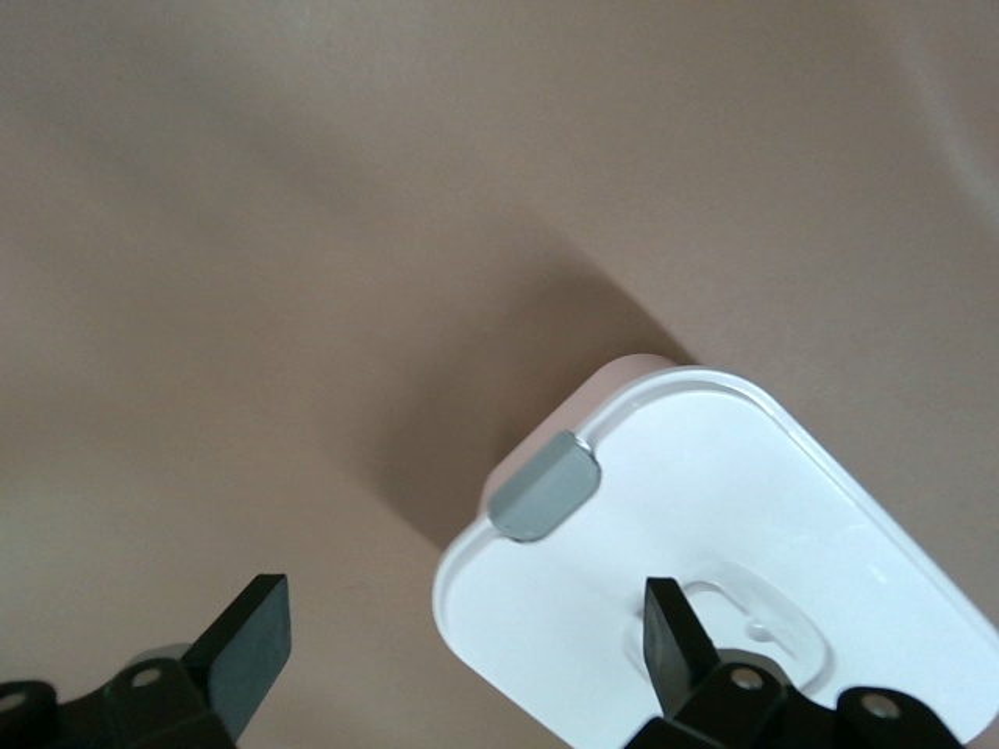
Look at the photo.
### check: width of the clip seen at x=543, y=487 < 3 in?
yep

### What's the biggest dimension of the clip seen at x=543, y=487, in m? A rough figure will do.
My estimate is 0.07 m.

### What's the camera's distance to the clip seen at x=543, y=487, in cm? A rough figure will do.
Somewhere near 32 cm.

